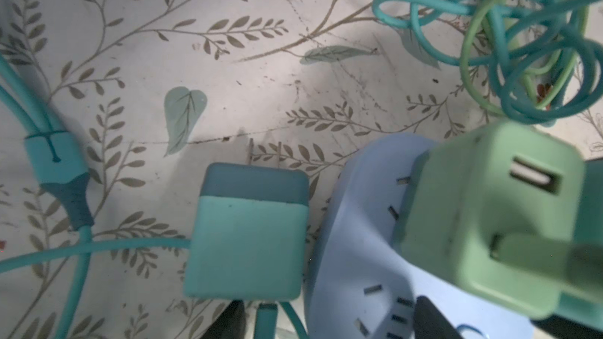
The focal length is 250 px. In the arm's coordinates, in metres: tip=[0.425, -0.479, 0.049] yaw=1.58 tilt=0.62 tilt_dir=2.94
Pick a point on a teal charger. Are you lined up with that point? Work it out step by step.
Teal charger: at (247, 246)
Where the gripper would land if it went straight down: (326, 313)
Offset right in the picture ≈ -0.029 m
Offset up in the picture ≈ 0.024 m
Picture right, in the arm's axes = (cos(yaw), sin(yaw)) = (cos(1.58), sin(1.58)) = (-0.009, 1.000)
Picture up, in the arm's axes = (-sin(yaw), cos(yaw)) = (-1.000, -0.009)
Move = offset right * picture right + offset up * picture up = -0.029 * (-0.009, 1.000) + 0.024 * (-1.000, -0.009) = (-0.024, -0.029) m
New position = tip + move = (0.425, -0.479) + (-0.024, -0.029) = (0.401, -0.508) m
Distance to move = sqrt((-0.024)^2 + (-0.029)^2) = 0.038 m
Lined up (within 0.02 m)? 0.038 >= 0.02, so no
